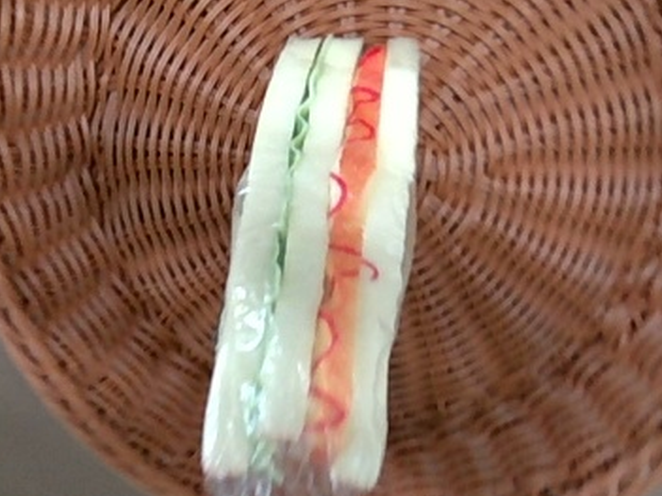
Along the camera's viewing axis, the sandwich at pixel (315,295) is 20.6 cm out.
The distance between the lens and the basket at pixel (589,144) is 27.0 cm.
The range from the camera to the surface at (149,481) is 26.9 cm.
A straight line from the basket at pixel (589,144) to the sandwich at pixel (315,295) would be 12.6 cm long.
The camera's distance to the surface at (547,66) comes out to 26.6 cm.
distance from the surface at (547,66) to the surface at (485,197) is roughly 4.9 cm
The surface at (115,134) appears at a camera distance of 27.9 cm.
